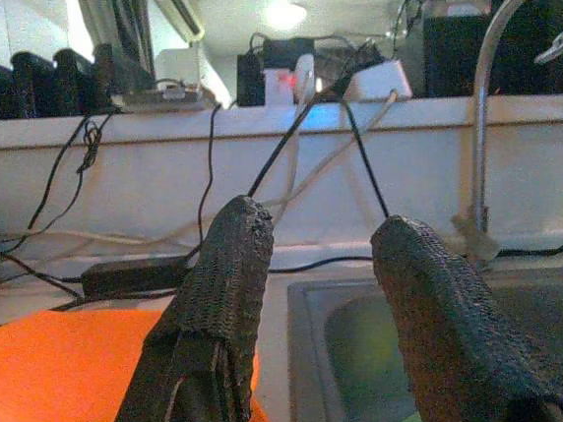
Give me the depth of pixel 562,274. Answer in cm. 51.0 cm
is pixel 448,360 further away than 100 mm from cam No
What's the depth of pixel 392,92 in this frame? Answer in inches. 20.5 in
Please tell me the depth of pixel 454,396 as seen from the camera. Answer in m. 0.063 m
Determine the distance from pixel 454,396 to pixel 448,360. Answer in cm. 0.6 cm
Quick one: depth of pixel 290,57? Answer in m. 0.596 m
